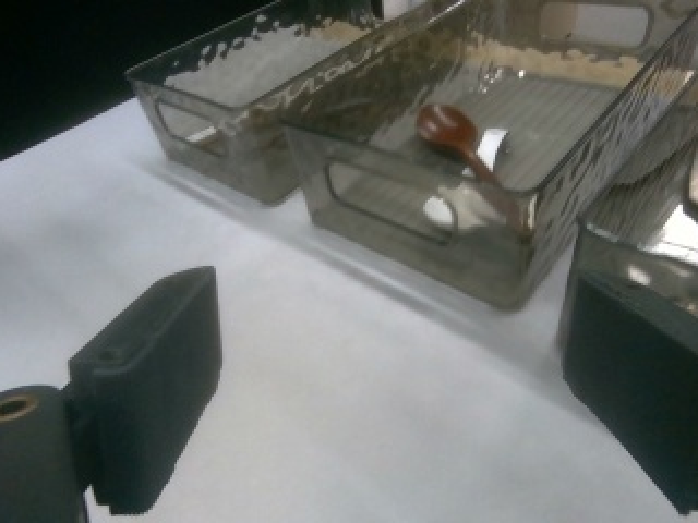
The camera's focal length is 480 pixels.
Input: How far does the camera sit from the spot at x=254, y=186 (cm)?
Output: The spot at x=254, y=186 sits about 33.4 cm away.
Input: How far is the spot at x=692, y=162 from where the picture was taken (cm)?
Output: I'd say 29.2 cm.
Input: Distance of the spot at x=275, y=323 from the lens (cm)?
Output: 26.1 cm, roughly.
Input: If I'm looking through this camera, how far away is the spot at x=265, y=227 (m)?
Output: Looks like 0.324 m.
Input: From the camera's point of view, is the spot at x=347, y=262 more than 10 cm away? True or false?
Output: True
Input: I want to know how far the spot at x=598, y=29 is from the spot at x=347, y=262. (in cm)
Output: They're about 27.9 cm apart.
